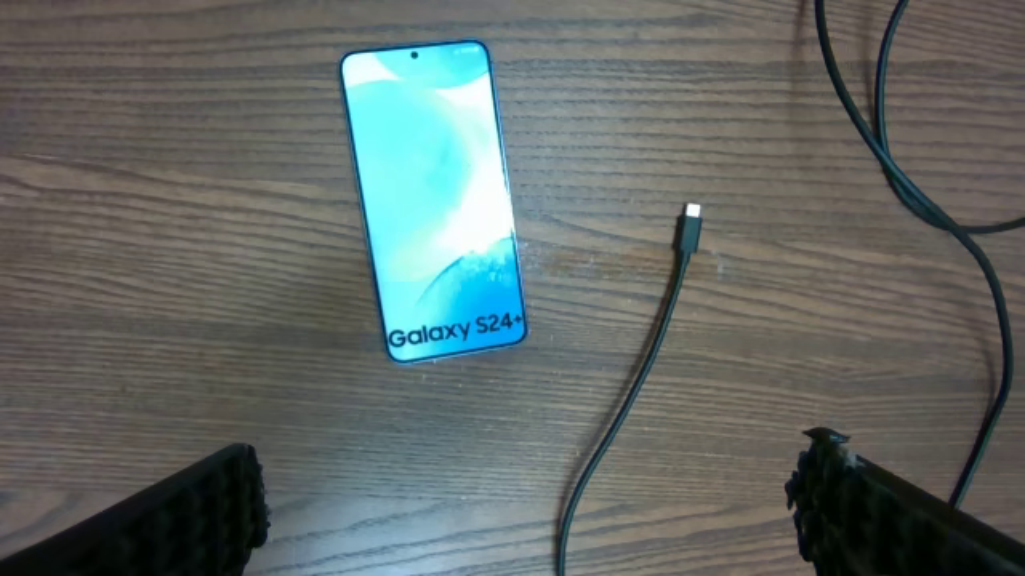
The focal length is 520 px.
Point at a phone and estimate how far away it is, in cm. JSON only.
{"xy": [418, 88], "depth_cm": 25.6}
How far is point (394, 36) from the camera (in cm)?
26.1
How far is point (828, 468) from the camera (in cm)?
8.5
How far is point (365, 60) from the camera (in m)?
0.251
